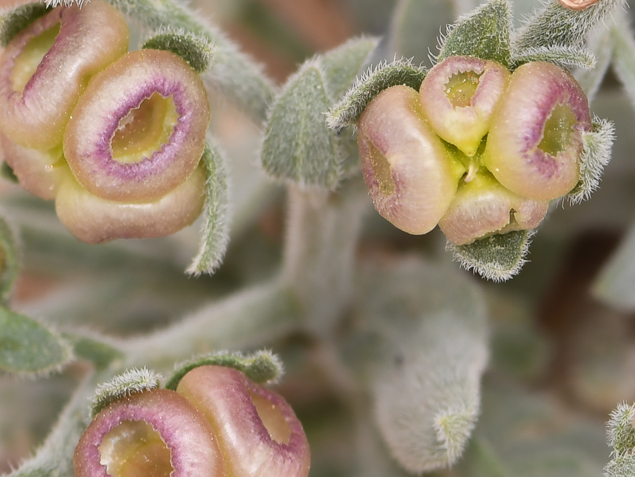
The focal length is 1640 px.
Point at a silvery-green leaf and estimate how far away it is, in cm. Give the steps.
Pixel: (425, 359)
Endpoints: (419, 261), (431, 468)
Apparent size = √((431 - 419)² + (468 - 261)²) = 207 px
Physical size ≈ 1.0 cm
Distance from the camera = focal length · physical size / apparent size = 1640 · 1.0 / 207 = 7.9 cm
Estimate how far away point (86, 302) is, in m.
0.09
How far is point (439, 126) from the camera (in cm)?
6.0
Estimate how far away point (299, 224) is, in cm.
7.9
